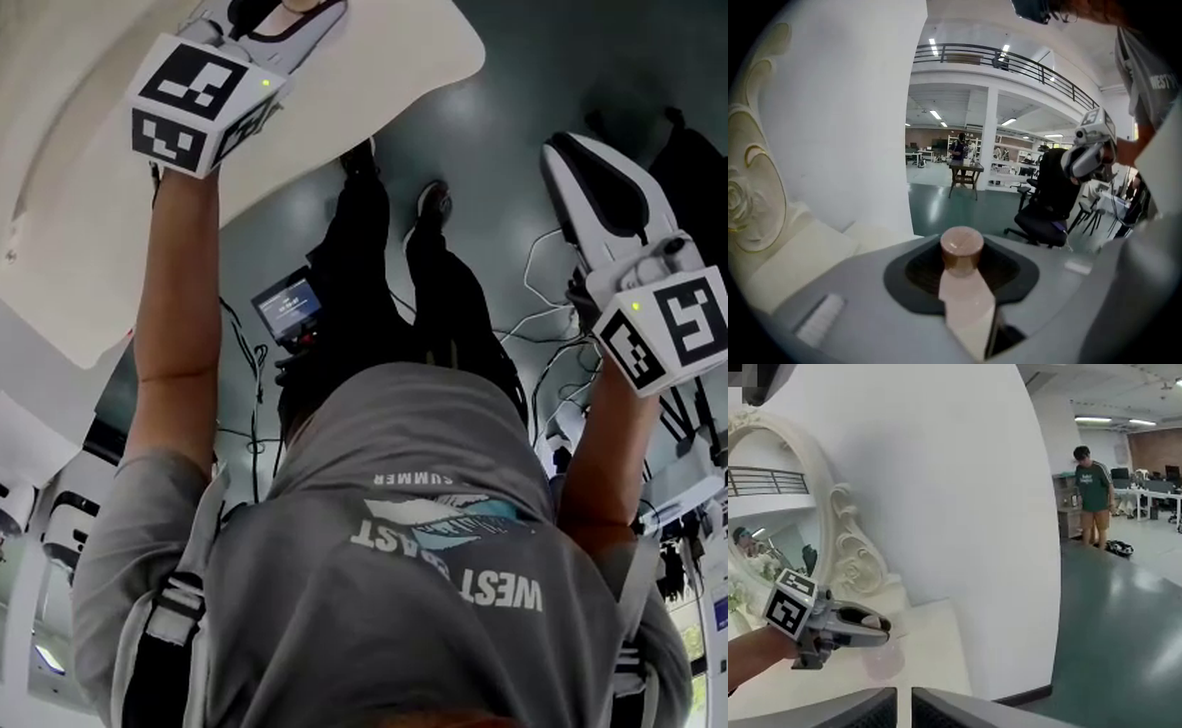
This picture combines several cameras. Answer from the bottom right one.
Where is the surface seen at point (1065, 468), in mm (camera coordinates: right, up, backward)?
(2000, 1428, -3409)

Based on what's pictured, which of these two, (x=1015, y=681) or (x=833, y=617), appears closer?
(x=833, y=617)

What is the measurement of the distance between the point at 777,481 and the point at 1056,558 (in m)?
0.975

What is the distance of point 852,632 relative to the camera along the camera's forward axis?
9.37 inches

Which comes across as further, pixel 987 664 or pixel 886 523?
pixel 987 664

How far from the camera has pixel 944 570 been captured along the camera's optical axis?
617 millimetres

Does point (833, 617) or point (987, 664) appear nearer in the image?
point (833, 617)

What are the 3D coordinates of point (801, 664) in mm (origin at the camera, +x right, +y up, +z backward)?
(-253, -194, -215)

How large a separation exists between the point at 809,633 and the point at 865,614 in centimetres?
10.3

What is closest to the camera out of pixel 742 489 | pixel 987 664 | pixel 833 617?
pixel 833 617

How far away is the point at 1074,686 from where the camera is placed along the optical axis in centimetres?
99.5

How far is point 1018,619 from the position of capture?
71.3 cm

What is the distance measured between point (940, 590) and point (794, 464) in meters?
0.613

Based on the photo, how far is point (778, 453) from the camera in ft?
1.416

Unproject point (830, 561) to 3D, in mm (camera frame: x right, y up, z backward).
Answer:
(-381, -35, -515)

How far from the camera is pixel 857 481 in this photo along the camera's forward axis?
20.09 inches

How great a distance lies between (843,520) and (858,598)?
258 millimetres

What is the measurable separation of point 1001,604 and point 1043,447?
535mm

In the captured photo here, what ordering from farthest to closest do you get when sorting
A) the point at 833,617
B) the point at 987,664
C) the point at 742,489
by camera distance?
the point at 987,664 > the point at 742,489 > the point at 833,617

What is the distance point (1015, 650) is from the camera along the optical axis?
751mm

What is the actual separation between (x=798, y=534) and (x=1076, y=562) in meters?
3.116

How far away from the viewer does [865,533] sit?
1.786 ft

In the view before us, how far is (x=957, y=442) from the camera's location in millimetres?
547
